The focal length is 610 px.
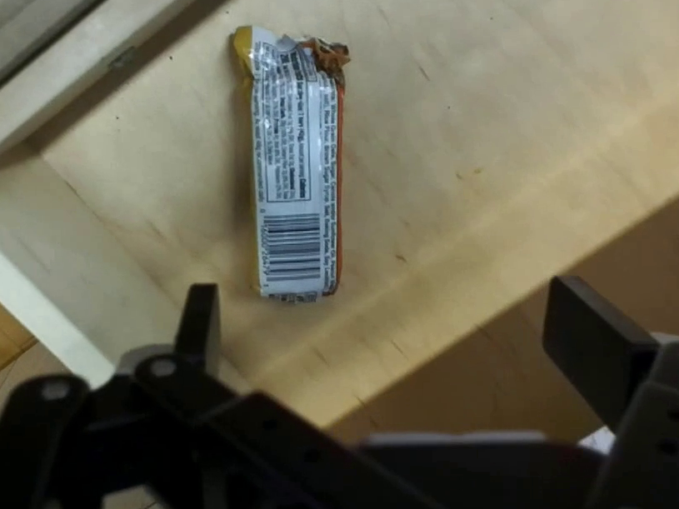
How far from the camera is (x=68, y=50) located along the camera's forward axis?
16.4 cm

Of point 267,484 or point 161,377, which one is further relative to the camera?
point 161,377

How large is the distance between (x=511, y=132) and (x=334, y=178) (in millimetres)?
93

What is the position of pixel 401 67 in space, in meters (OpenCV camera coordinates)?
(0.028, -0.084, 0.276)

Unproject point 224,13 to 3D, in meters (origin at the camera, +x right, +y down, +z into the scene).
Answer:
(-0.049, -0.103, 0.254)

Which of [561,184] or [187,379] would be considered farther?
[561,184]

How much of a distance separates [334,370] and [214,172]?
0.12 meters

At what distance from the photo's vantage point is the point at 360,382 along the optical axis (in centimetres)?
33.4

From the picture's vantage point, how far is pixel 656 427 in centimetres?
9.2

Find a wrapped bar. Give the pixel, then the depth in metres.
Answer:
(296,167), 0.259 metres

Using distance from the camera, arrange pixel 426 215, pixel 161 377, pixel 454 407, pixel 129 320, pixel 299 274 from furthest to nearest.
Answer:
pixel 454 407
pixel 426 215
pixel 299 274
pixel 129 320
pixel 161 377

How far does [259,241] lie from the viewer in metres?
0.27

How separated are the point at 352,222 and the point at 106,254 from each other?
11.7 centimetres

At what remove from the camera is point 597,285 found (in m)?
0.34

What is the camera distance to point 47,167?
0.853 ft

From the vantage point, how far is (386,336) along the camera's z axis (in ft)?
1.07

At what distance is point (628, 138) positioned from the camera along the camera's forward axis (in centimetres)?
30.9

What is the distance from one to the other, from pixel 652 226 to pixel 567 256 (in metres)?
0.04
